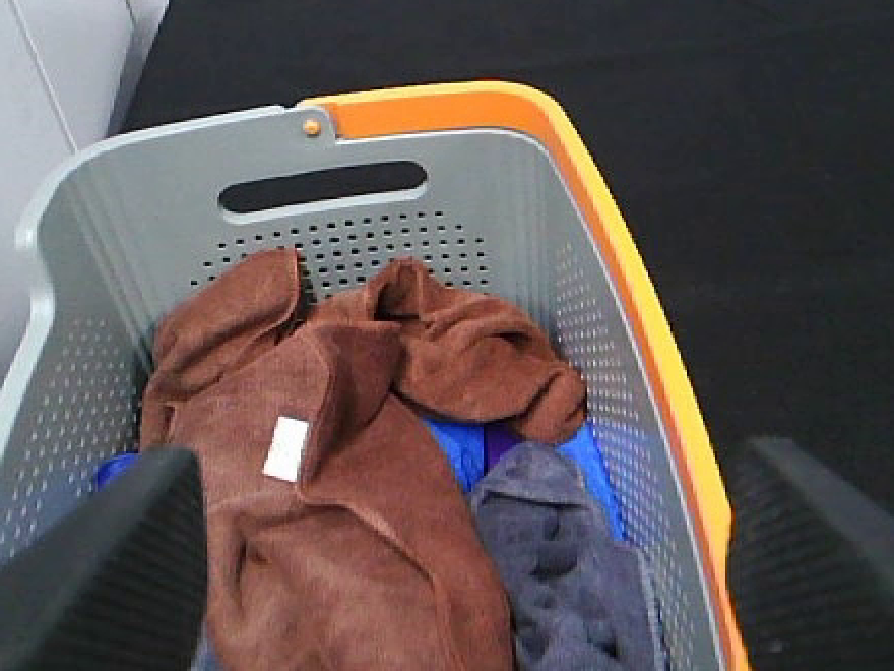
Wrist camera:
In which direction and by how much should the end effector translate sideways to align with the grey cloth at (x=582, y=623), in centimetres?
Right by 4.9 cm
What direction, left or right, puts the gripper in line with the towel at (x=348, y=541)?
Left
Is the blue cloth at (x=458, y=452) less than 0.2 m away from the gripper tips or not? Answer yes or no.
No
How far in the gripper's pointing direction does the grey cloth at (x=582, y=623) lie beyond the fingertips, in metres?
0.213 m
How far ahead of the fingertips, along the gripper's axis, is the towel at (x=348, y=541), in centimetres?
24.4 cm
